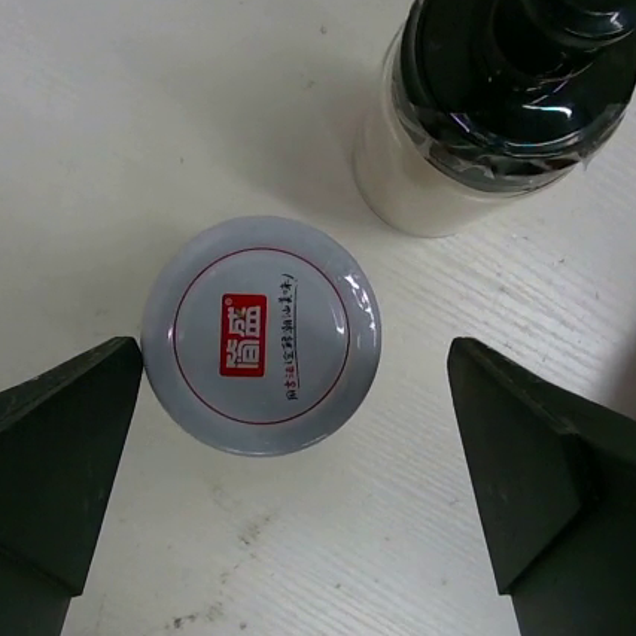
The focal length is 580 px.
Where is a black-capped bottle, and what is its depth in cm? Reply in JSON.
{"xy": [516, 55], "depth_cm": 12.0}
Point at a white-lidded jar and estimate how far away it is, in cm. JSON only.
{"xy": [262, 335], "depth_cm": 14.4}
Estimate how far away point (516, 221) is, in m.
0.244
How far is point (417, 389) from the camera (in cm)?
24.1
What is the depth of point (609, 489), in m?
0.070
